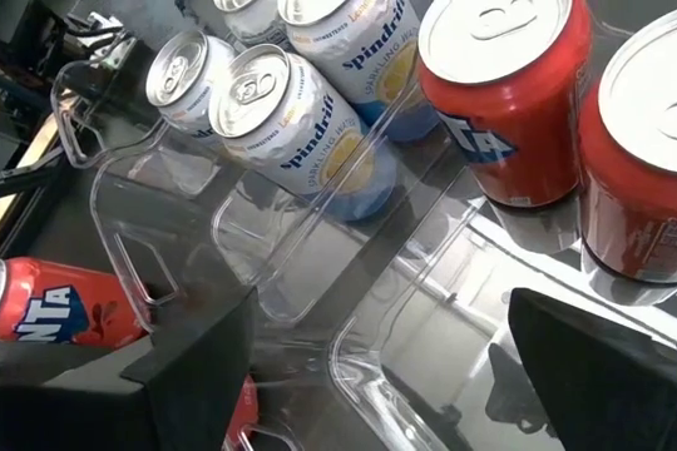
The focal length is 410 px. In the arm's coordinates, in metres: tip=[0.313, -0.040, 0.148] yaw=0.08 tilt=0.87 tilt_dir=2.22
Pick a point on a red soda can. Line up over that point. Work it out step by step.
Red soda can: at (663, 108)
Spot straight below the gripper: (509, 335)
Offset right in the image ≈ 0.073 m
Offset up in the image ≈ 0.050 m
Image right, in the arm's axes = (cos(yaw), sin(yaw)) = (cos(0.08), sin(0.08)) = (0.997, 0.080)
Image up, in the arm's axes = (-sin(yaw), cos(yaw)) = (-0.080, 0.997)
Move = offset right · image right + offset up · image up = 0.073 · (0.997, 0.080) + 0.050 · (-0.080, 0.997) = (0.069, 0.056) m
New position = tip + move = (0.313, -0.040) + (0.069, 0.056) = (0.382, 0.016) m
Length of the move = √(0.069² + 0.056²) = 0.089 m
Already lined up (within 0.02 m)? 0.089 ≥ 0.02, so no
